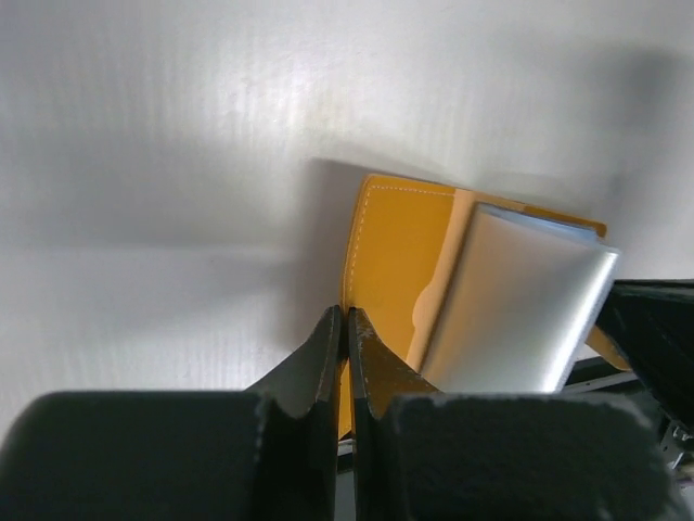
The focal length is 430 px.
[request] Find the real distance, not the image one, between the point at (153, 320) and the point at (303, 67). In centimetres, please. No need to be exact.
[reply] ~10 cm
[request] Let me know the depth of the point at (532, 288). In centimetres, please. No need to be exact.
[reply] Somewhere near 17 cm.
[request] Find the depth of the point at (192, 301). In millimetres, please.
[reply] It's roughly 156 mm from the lens.
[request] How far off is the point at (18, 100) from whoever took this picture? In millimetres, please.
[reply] Roughly 116 mm from the viewpoint.
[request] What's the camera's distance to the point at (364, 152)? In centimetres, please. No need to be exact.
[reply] About 16 cm.
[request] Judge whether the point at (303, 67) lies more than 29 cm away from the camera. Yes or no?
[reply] no
